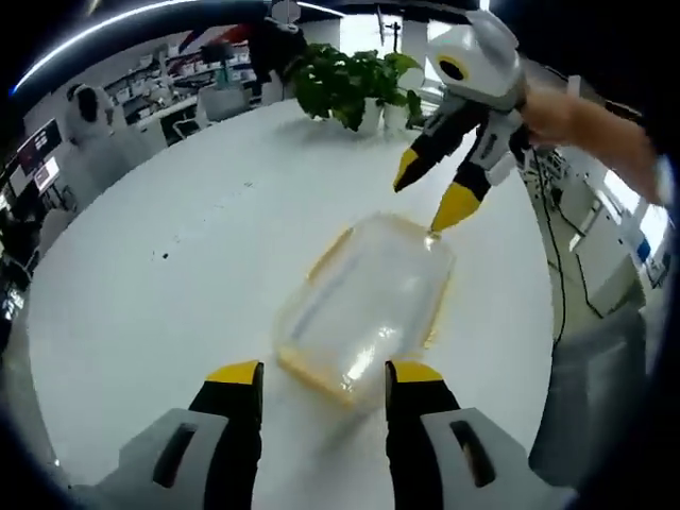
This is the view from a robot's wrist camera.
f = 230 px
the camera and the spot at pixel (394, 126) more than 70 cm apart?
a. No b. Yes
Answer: a
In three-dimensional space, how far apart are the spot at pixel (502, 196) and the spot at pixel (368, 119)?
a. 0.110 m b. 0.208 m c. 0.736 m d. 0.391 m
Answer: d
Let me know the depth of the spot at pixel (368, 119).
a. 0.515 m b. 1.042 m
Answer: a
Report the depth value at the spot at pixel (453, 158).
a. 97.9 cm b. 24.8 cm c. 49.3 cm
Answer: c
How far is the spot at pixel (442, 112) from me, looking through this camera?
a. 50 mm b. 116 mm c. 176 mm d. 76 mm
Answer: c
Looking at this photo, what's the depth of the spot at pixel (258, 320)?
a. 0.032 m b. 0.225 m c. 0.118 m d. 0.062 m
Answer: b
